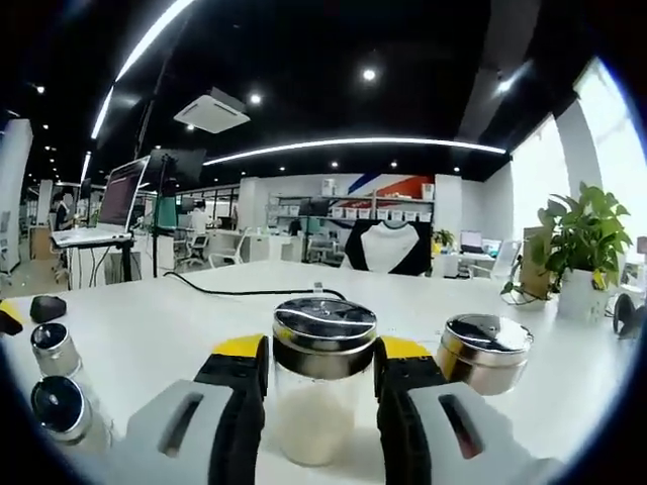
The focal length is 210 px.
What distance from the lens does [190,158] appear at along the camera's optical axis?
59.61 inches

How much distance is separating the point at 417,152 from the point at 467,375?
5.040m

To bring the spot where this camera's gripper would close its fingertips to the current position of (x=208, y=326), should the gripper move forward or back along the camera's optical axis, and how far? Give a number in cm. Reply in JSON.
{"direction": "forward", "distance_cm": 16.5}

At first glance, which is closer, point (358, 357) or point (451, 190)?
point (358, 357)

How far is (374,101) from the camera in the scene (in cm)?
264.2

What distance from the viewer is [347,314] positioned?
10.9 centimetres

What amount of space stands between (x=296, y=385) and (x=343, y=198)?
5148 mm

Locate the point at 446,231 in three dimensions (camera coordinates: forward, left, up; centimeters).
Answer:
(266.4, -177.2, 14.9)

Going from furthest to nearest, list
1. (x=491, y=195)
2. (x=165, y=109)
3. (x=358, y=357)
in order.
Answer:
(x=491, y=195), (x=165, y=109), (x=358, y=357)

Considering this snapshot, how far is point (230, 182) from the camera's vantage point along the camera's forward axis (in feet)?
17.098

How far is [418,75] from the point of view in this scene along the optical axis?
185.3 cm

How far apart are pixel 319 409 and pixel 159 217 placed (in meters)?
1.873

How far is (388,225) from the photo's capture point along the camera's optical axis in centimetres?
107.2

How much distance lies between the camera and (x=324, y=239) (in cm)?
454.6

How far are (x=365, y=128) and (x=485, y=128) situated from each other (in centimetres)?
226.6

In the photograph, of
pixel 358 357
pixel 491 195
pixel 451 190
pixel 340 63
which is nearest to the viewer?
pixel 358 357

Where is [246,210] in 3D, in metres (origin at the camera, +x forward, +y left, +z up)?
(5.149, 1.915, 0.805)

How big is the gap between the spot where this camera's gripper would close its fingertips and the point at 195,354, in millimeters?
212

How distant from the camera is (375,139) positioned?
3.314 m

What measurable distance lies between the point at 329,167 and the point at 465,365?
5.529 m

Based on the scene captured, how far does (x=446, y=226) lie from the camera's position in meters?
4.126

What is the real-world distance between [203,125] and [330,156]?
307.9 cm

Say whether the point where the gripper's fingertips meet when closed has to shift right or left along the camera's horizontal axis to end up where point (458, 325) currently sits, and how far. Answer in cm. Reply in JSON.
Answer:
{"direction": "right", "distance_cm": 5.7}

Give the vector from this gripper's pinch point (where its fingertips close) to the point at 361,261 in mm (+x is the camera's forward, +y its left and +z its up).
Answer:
(942, -191, -40)

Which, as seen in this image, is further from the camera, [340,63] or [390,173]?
[390,173]

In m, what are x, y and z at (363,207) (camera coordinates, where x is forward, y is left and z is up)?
(4.917, -0.983, 0.818)

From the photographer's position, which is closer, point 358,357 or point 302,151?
point 358,357
